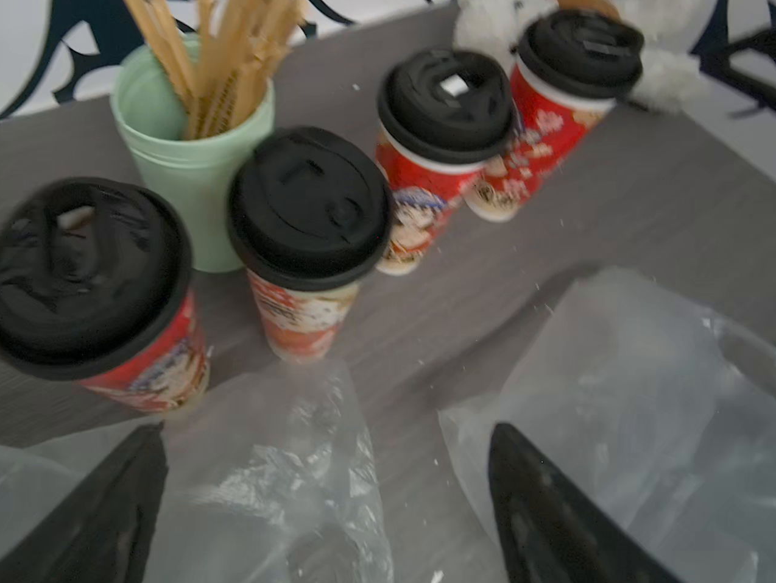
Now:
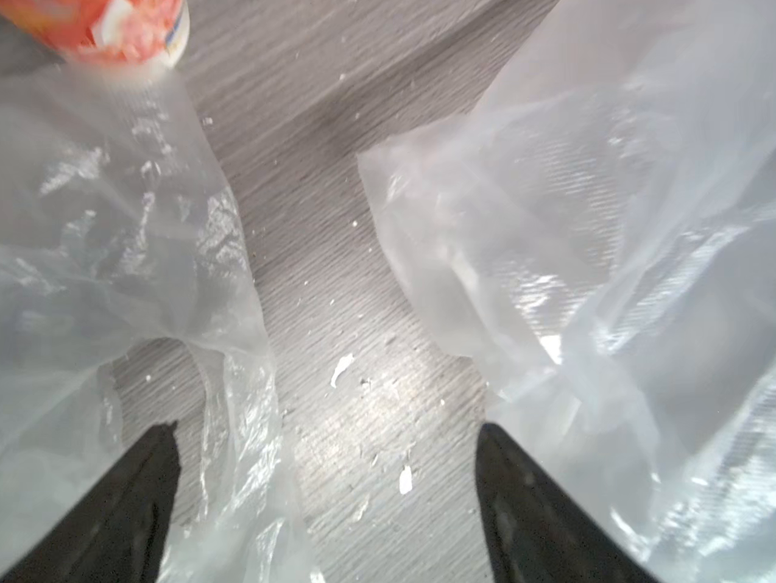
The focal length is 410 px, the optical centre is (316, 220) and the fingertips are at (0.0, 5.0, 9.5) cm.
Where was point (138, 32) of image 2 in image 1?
[327, 343]
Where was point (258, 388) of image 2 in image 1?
[383, 578]
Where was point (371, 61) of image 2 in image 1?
[437, 353]
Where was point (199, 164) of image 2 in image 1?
[354, 413]
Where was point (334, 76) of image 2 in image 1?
[416, 362]
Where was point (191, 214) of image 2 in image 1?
[346, 443]
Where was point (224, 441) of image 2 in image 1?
out of view
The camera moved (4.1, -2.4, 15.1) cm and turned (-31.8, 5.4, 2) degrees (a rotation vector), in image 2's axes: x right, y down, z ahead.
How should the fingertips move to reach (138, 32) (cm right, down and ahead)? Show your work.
Match in image 1: (327, 343)
Lens distortion: small
Without the rotation = (327, 343) rotated by (31.8, -5.4, -2) degrees = (288, 109)
Parallax in x = 288 − 138 = 150 px
Pixels from centre = 288 − 316 = -28 px
Depth = (focal length × move right − pixels from centre × move ahead) ÷ parallax = (410 × 4.1 − (-28) × 15.1) ÷ 150 = (1681 − (-422.8)) ÷ 150 = 2103.8 ÷ 150 = 14.0 cm
Right of the camera ≈ -6.1 cm
Down from the camera ≈ -6.0 cm
From the fingertips = (right, down, depth) − fingertips = (-6.1, -6.0, 14.0) − (0.0, 5.0, 9.5) = (-6.1, -11.0, 4.5) cm
Is that point where the fingertips would close? no
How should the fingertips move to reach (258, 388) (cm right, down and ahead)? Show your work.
Match in image 1: (383, 578)
Lens distortion: small, but non-square pixels can throw off triangulation
Depth ≈ 18.5 cm
Right of the camera ≈ -2.6 cm
Down from the camera ≈ 7.1 cm
From the fingertips = (right, down, depth) − fingertips = (-2.6, 7.1, 18.5) − (0.0, 5.0, 9.5) = (-2.6, 2.1, 9.0) cm
Is that point where the fingertips would close? no
